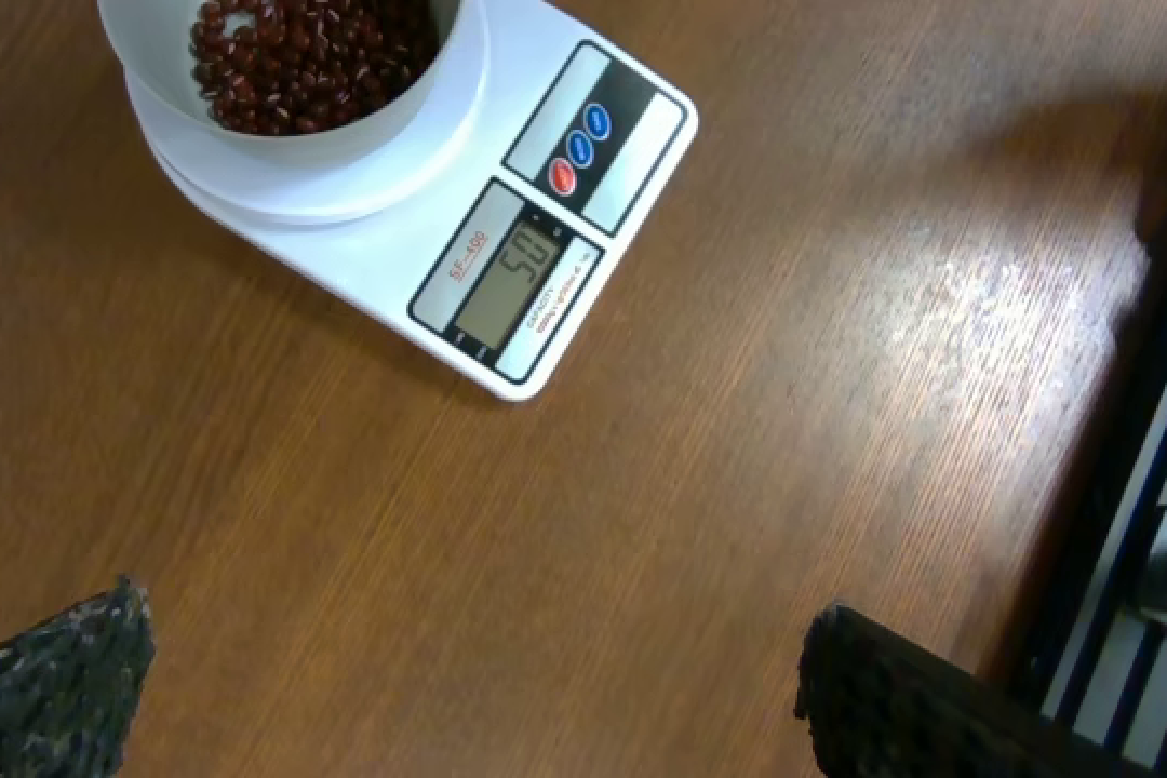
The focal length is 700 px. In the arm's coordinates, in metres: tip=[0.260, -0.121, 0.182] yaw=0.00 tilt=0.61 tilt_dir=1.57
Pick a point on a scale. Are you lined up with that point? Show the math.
Scale: pixel (465, 230)
Where the gripper would land if it went straight down: (484, 545)
Error right in the image ≈ -0.009 m
Error up in the image ≈ 0.125 m
Image right, in the arm's axes = (cos(yaw), sin(yaw)) = (cos(0.00), sin(0.00)) = (1.000, 0.000)
Image up, in the arm's axes = (-sin(yaw), cos(yaw)) = (0.000, 1.000)
Move = error right × image right + error up × image up = -0.009 × (1.000, 0.000) + 0.125 × (0.000, 1.000) = (-0.009, 0.125) m
Goal = tip + move = (0.260, -0.121) + (-0.009, 0.125) = (0.251, 0.004) m
Length of the move = √((-0.009)² + 0.125²) = 0.125 m
Lined up (within 0.02 m)? 0.125 ≥ 0.02, so no
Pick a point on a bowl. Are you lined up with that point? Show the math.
Bowl: pixel (167, 68)
Where the gripper would land if it went straight down: (484, 545)
Error right in the image ≈ -0.116 m
Error up in the image ≈ 0.171 m
Image right, in the arm's axes = (cos(yaw), sin(yaw)) = (cos(0.00), sin(0.00)) = (1.000, 0.000)
Image up, in the arm's axes = (-sin(yaw), cos(yaw)) = (0.000, 1.000)
Move = error right × image right + error up × image up = -0.116 × (1.000, 0.000) + 0.171 × (0.000, 1.000) = (-0.116, 0.171) m
Goal = tip + move = (0.260, -0.121) + (-0.116, 0.171) = (0.144, 0.050) m
Length of the move = √((-0.116)² + 0.171²) = 0.207 m
Lined up (within 0.02 m)? 0.207 ≥ 0.02, so no
